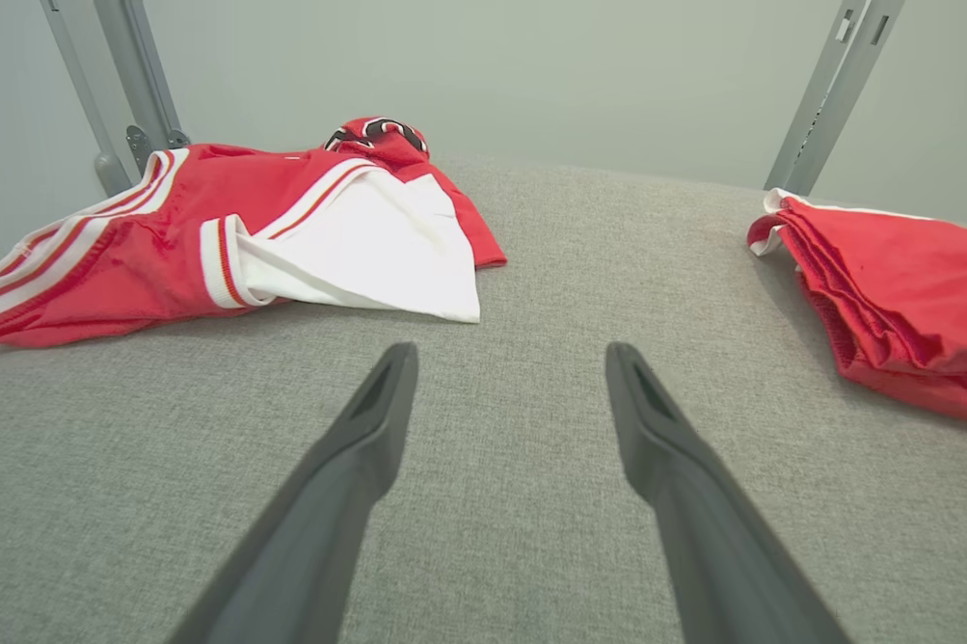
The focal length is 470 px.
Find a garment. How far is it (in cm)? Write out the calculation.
Pixel: (378, 249)
Edges: (14, 249), (483, 222)
Size in the image = √((483 − 14)² + (249 − 222)²) = 470 px
True size ≈ 27.7 cm
Distance = focal length × true size / size in the image = 470 × 27.7 / 470 = 27.7 cm
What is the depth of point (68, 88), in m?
0.595
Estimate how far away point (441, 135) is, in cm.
74.5
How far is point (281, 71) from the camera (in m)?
0.705
